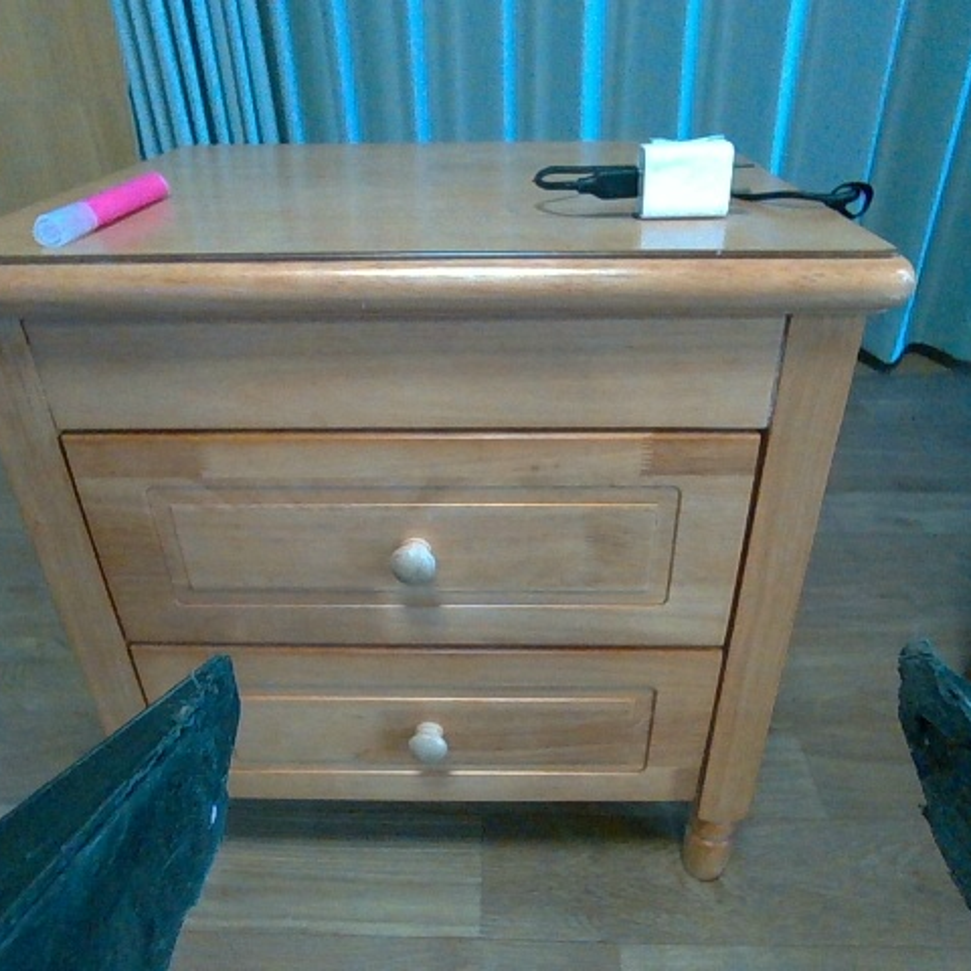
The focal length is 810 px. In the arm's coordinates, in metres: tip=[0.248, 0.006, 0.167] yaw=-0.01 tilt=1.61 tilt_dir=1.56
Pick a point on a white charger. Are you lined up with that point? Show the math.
White charger: at (688, 177)
Where the gripper would land if lowered vertically: below the picture
Error right in the picture ~ 0.095 m
Error up in the picture ~ 0.370 m
Picture right, in the arm's axes = (cos(yaw), sin(yaw)) = (cos(-0.01), sin(-0.01)) = (1.000, -0.010)
Picture up, in the arm's axes = (-sin(yaw), cos(yaw)) = (0.010, 1.000)
Move = error right * picture right + error up * picture up = 0.095 * (1.000, -0.010) + 0.370 * (0.010, 1.000) = (0.099, 0.369) m
Goal = tip + move = (0.248, 0.006) + (0.099, 0.369) = (0.347, 0.375) m
Length of the move = sqrt(0.099**2 + 0.369**2) = 0.382 m
Lined up (within 0.02 m)? 0.382 >= 0.02, so no
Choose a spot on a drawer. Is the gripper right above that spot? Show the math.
Drawer: at (417, 535)
Where the gripper would land if lowered vertically: below the picture
Error right in the picture ~ -0.054 m
Error up in the picture ~ 0.310 m
Picture right, in the arm's axes = (cos(yaw), sin(yaw)) = (cos(-0.01), sin(-0.01)) = (1.000, -0.010)
Picture up, in the arm's axes = (-sin(yaw), cos(yaw)) = (0.010, 1.000)
Move = error right * picture right + error up * picture up = -0.054 * (1.000, -0.010) + 0.310 * (0.010, 1.000) = (-0.051, 0.311) m
Goal = tip + move = (0.248, 0.006) + (-0.051, 0.311) = (0.197, 0.317) m
Length of the move = sqrt((-0.051)**2 + 0.311**2) = 0.315 m
Lined up (within 0.02 m)? 0.315 >= 0.02, so no
